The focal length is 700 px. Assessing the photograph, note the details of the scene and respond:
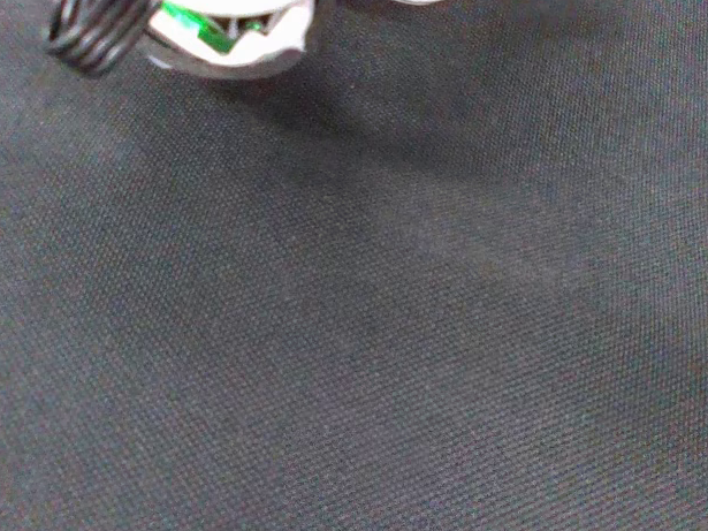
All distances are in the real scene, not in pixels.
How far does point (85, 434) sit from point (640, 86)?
0.372 ft

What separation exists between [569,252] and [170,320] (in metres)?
0.06

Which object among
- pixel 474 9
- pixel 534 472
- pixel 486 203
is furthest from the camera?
pixel 474 9

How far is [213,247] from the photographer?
0.11 meters

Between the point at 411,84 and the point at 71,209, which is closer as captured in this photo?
the point at 71,209

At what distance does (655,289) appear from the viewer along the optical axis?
0.11m

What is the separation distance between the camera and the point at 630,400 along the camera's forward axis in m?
0.10

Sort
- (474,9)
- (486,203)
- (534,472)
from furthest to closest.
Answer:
(474,9) > (486,203) > (534,472)

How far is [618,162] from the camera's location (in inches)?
4.91

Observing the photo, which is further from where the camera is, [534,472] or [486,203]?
[486,203]

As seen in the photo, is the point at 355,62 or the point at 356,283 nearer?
the point at 356,283

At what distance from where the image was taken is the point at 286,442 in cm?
9.4

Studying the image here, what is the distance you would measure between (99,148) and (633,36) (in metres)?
0.10

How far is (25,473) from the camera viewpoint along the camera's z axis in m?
0.09

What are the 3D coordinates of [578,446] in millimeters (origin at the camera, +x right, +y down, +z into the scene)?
(31, 25, 99)

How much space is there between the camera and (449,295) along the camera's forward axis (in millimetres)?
107

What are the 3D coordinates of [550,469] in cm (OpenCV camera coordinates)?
(2.7, 2.8, 9.7)

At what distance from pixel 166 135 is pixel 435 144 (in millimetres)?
45

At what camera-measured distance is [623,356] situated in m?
0.11

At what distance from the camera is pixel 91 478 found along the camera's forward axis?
0.290 ft

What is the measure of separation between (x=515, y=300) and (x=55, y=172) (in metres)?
0.07

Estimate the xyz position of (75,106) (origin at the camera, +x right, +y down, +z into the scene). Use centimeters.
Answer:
(-4.5, -2.6, 11.5)
